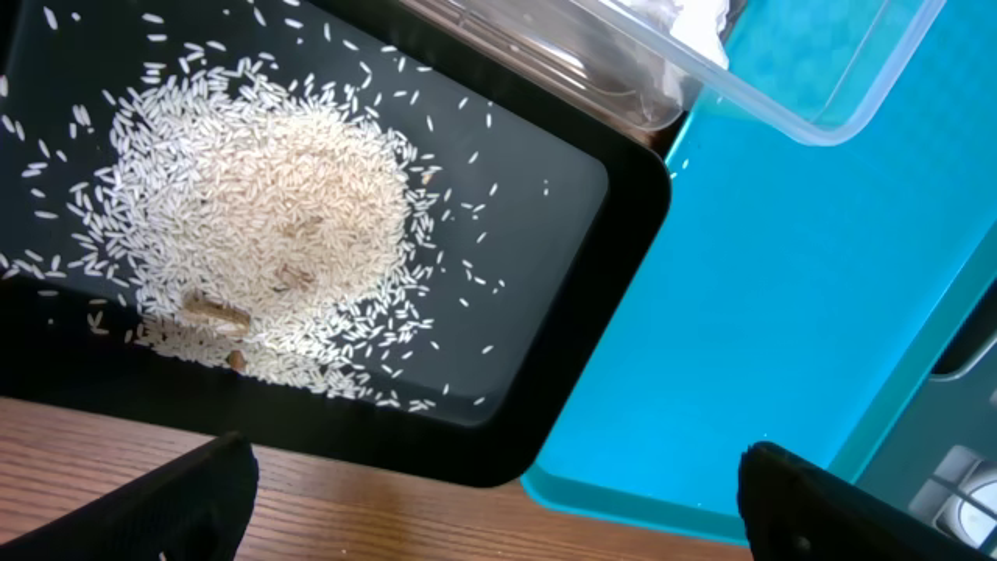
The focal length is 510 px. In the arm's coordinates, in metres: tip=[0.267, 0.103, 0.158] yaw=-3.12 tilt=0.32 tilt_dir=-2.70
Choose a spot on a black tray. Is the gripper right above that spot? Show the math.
Black tray: at (566, 243)
Spot straight below the gripper: (399, 244)
Offset right in the image ~ 0.088 m
Offset up in the image ~ -0.006 m
Image right, in the arm's axes = (cos(yaw), sin(yaw)) = (cos(-3.12), sin(-3.12)) = (-1.000, -0.022)
Image up, in the arm's axes = (-sin(yaw), cos(yaw)) = (0.022, -1.000)
Move = offset right * image right + offset up * image up = 0.088 * (-1.000, -0.022) + (-0.006) * (0.022, -1.000) = (-0.088, 0.004) m
New position = tip + move = (0.267, 0.103) + (-0.088, 0.004) = (0.179, 0.107) m
Length of the move = sqrt((-0.088)**2 + 0.004**2) = 0.088 m
Lined up (within 0.02 m)? 0.088 >= 0.02, so no
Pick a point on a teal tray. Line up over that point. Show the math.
Teal tray: at (815, 278)
Spot straight below the gripper: (399, 244)
Offset right in the image ~ 0.271 m
Offset up in the image ~ -0.042 m
Image right, in the arm's axes = (cos(yaw), sin(yaw)) = (cos(-3.12), sin(-3.12)) = (-1.000, -0.022)
Image up, in the arm's axes = (-sin(yaw), cos(yaw)) = (0.022, -1.000)
Move = offset right * image right + offset up * image up = 0.271 * (-1.000, -0.022) + (-0.042) * (0.022, -1.000) = (-0.272, 0.036) m
New position = tip + move = (0.267, 0.103) + (-0.272, 0.036) = (-0.005, 0.139) m
Length of the move = sqrt((-0.272)**2 + 0.036**2) = 0.274 m
Lined up already (within 0.02 m)? 0.274 >= 0.02, so no
